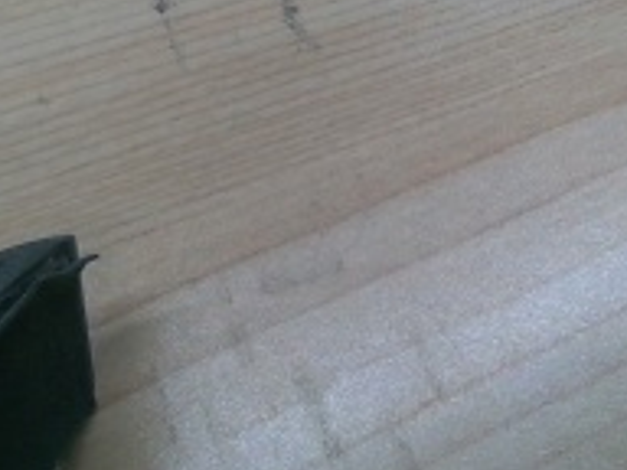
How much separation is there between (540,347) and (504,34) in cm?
5.6

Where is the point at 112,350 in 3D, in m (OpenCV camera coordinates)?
(-0.028, 0.016, 0.102)

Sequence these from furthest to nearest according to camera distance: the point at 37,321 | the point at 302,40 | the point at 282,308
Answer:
the point at 302,40 > the point at 282,308 > the point at 37,321

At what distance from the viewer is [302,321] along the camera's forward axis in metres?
0.103

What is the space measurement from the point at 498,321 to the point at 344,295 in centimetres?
2.2

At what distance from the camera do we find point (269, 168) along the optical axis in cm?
11.4

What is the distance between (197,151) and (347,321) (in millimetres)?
38

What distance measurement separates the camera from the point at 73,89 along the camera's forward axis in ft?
0.401

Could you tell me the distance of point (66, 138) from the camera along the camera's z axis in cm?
11.8

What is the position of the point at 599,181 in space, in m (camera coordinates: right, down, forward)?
(0.045, -0.008, 0.109)

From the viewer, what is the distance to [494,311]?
10.2cm

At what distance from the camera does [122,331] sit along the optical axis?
0.340 feet

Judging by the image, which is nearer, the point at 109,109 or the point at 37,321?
the point at 37,321

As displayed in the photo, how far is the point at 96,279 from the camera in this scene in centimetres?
10.7

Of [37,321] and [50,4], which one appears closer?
[37,321]

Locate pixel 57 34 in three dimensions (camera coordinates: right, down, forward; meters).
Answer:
(-0.045, -0.036, 0.128)

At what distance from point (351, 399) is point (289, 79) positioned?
55mm

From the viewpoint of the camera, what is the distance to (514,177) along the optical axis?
110mm

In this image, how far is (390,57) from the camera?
0.122m

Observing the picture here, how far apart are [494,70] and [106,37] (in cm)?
6.8

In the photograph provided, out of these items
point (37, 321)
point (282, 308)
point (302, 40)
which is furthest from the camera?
point (302, 40)

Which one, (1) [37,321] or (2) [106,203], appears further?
(2) [106,203]

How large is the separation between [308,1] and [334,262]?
0.169 ft
